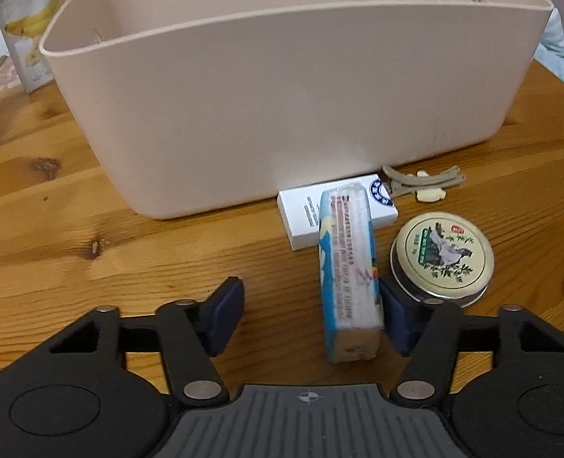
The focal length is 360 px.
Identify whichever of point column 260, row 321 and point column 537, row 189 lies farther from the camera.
point column 537, row 189

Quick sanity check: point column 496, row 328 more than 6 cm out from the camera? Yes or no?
yes

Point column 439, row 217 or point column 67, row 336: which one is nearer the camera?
point column 67, row 336

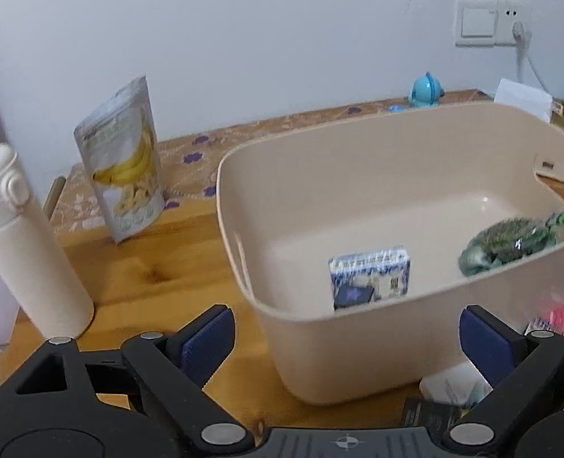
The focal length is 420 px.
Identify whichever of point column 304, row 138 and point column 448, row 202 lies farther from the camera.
point column 448, row 202

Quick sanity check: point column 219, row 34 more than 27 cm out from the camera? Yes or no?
yes

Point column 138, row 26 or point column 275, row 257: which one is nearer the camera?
point column 275, row 257

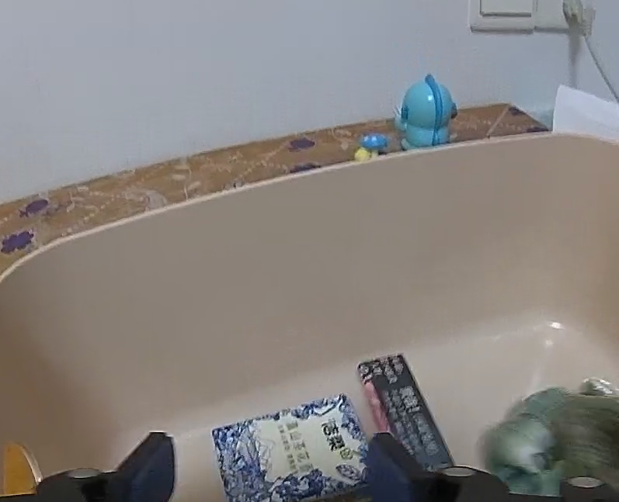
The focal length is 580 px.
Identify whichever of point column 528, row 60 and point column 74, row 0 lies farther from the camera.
point column 528, row 60

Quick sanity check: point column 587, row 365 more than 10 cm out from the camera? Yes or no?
yes

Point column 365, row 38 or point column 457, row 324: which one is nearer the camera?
point column 457, row 324

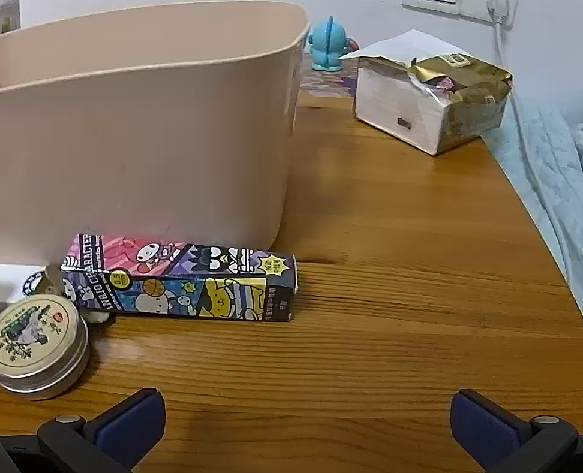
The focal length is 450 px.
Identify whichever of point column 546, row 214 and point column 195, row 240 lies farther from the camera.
point column 546, row 214

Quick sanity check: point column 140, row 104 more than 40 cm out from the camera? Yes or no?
no

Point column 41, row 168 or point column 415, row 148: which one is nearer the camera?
point column 41, row 168

